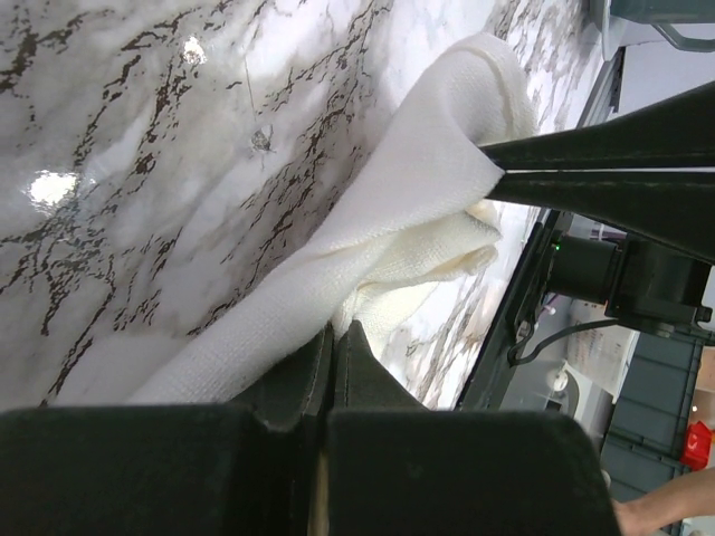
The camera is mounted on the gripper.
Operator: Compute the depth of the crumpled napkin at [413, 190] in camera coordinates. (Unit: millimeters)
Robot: It's about 104 millimeters away.
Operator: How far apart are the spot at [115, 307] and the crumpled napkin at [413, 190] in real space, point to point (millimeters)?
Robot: The distance is about 72 millimeters.
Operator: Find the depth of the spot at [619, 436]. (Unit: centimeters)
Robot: That's 204.8 centimeters.
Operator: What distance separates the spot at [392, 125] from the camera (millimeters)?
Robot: 118 millimeters from the camera.
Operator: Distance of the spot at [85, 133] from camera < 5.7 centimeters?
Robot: No
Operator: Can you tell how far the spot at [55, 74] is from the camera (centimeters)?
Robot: 7.5 centimeters.
